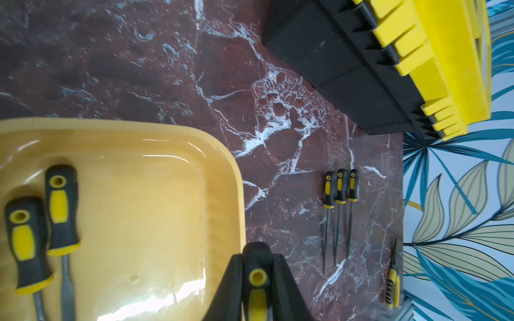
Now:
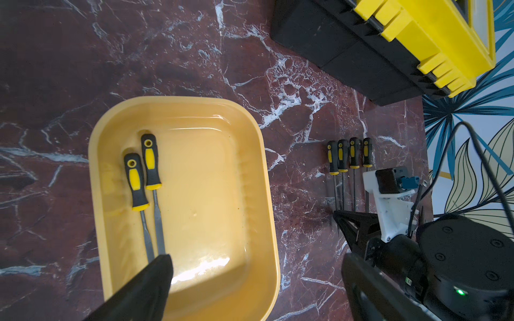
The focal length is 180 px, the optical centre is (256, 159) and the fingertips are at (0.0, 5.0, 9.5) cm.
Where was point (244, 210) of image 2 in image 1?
[209, 267]
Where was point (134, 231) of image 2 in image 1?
out of view
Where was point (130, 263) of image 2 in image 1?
out of view
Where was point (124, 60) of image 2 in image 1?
[28, 39]
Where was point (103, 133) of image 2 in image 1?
out of view
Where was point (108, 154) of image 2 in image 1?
out of view
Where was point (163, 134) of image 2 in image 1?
[91, 163]
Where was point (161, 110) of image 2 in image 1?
[90, 134]
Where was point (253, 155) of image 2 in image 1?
[226, 199]
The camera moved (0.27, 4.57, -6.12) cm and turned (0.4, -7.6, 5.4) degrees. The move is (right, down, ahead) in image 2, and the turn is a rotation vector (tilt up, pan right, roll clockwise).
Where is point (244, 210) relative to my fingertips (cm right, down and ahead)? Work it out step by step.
Match in image 1: (209, 267)
Lens distortion: small
Without the rotation = (209, 267) rotated by (-0.4, 7.6, -5.4) degrees = (244, 269)
Parallax in y = 269 − 210 = 59 px
Pixels from centre = 269 − 159 = 110 px
Depth = (focal length × move down − pixels from centre × move ahead) ÷ parallax = (180 × 4.57 − 110 × (-6.12)) ÷ 59 = (822.6 − (-673.2)) ÷ 59 = 1495.8 ÷ 59 = 25.4 cm
Right of the camera ≈ -1.7 cm
Down from the camera ≈ 6.8 cm
Offset = (right, down, depth) − fingertips = (-1.7, 6.8, 25.4) − (0.0, 5.0, 9.5) = (-1.7, 1.8, 15.9) cm
If I closed now, would that point be between the fingertips? no
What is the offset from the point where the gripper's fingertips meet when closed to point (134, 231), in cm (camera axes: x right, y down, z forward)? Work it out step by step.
Match in image 1: out of view, so can't triangulate
Depth ≈ 20.4 cm
Right of the camera ≈ -13.8 cm
Down from the camera ≈ 7.7 cm
Offset = (right, down, depth) − fingertips = (-13.8, 7.7, 20.4) − (0.0, 5.0, 9.5) = (-13.8, 2.7, 10.9) cm
If I closed now, would that point be between the fingertips? no
